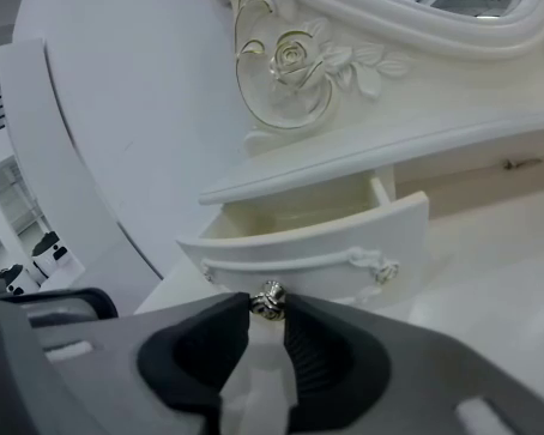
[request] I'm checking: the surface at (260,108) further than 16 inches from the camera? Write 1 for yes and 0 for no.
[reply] 0
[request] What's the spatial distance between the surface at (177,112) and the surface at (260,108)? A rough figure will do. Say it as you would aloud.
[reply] Eight inches
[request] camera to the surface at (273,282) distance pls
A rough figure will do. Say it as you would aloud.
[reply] Four inches
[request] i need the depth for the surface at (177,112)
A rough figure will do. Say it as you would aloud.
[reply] Twelve inches
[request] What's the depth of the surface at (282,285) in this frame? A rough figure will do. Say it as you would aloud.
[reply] Four inches
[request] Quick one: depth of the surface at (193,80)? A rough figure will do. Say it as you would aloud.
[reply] Ten inches
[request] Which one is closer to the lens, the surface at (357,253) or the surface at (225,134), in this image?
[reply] The surface at (357,253)
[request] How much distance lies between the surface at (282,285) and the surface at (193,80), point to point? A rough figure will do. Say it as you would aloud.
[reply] Fourteen inches
